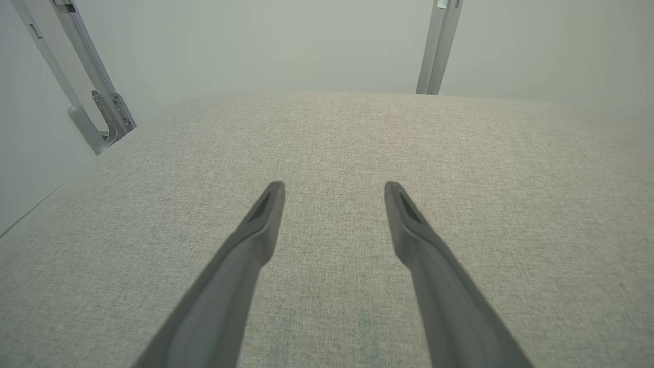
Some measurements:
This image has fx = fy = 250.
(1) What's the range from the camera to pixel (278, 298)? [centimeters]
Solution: 16.3
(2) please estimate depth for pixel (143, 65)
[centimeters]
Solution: 75.6
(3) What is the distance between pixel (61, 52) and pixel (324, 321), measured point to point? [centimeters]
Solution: 104.9
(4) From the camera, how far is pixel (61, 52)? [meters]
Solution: 0.680
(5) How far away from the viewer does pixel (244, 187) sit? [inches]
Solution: 9.3
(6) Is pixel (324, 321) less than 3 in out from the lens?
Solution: no
